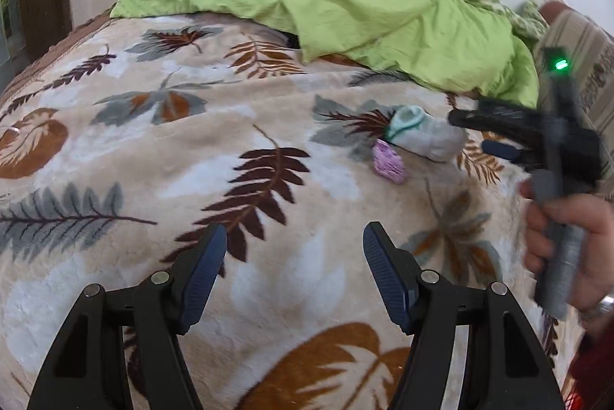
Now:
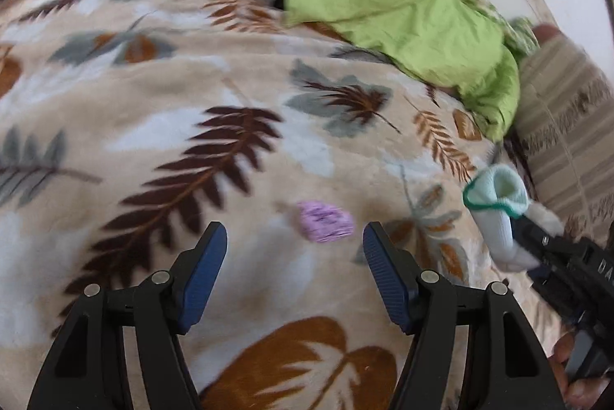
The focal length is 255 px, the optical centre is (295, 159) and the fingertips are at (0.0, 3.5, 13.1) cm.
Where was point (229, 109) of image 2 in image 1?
[261, 151]
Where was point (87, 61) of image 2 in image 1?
[128, 121]
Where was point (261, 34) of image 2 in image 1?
[280, 77]
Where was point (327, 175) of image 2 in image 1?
[355, 198]
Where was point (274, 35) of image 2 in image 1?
[293, 75]
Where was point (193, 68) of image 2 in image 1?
[224, 120]
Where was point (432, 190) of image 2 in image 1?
[458, 197]
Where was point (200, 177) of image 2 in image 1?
[242, 213]
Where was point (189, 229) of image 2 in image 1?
[234, 258]
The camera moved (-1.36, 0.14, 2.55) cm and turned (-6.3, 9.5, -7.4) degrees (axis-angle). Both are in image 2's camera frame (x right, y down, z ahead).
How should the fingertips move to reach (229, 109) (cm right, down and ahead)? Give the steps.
In image 1: (261, 151)
Lens distortion: too large to triangulate
Depth by eye ≈ 19.4 cm
Right of the camera ≈ -5.2 cm
Down from the camera ≈ -4.0 cm
From the fingertips = (right, down, depth) - fingertips = (-5.2, -4.0, 19.4) - (0.0, 3.5, 13.1) = (-5.2, -7.5, 6.3) cm
If I closed now, would that point be between the fingertips? no
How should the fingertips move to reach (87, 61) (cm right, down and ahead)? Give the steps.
In image 1: (128, 121)
Lens distortion: too large to triangulate
Depth by eye ≈ 15.4 cm
Right of the camera ≈ -18.2 cm
Down from the camera ≈ -8.6 cm
From the fingertips = (right, down, depth) - fingertips = (-18.2, -8.6, 15.4) - (0.0, 3.5, 13.1) = (-18.2, -12.1, 2.3) cm
If I closed now, would that point be between the fingertips? no
